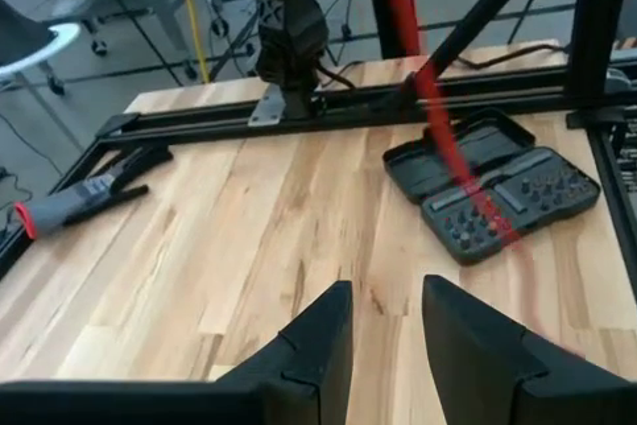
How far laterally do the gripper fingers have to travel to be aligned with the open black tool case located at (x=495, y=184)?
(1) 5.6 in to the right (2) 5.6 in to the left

1

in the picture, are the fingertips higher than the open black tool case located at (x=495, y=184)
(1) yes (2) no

2

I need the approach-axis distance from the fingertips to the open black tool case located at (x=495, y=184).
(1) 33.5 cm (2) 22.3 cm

1

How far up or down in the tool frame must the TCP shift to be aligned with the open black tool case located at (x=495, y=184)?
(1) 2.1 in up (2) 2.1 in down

2

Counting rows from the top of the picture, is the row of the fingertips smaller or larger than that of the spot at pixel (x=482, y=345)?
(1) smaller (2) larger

1

